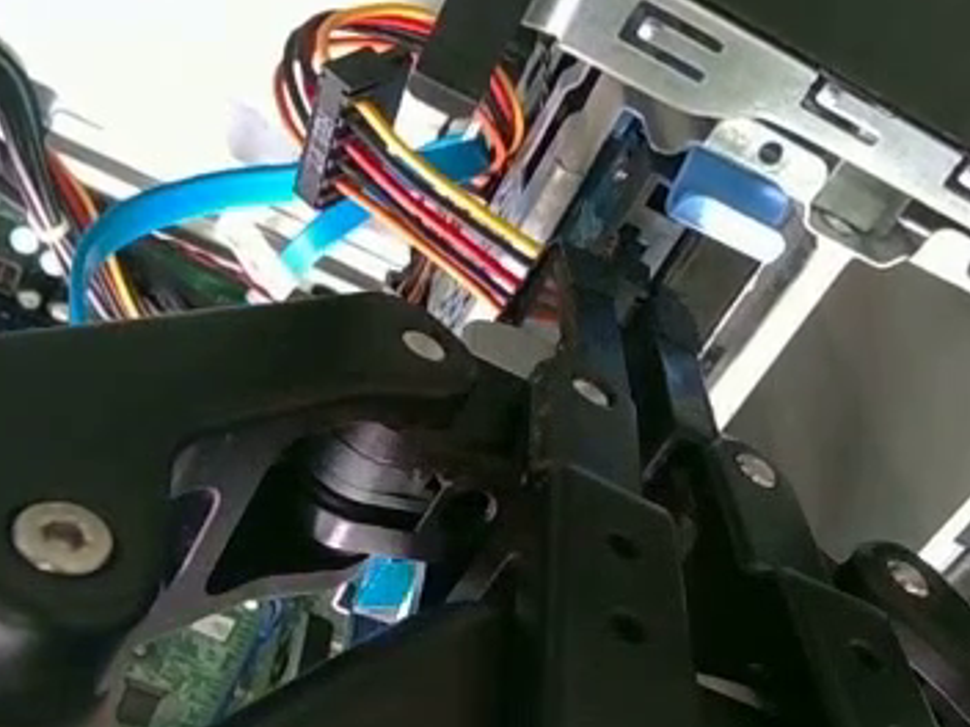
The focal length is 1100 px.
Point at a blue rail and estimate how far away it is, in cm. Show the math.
Location: (712, 196)
Opposite edges: (676, 176), (782, 227)
Size in the image = sqrt((782 - 676)^2 + (227 - 176)^2) = 118 px
True size ≈ 1.6 cm
Depth = focal length * true size / size in the image = 1100 * 1.6 / 118 = 14.9 cm
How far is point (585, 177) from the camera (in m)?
0.161
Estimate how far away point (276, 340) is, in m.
0.100
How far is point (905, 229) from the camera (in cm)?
15.6
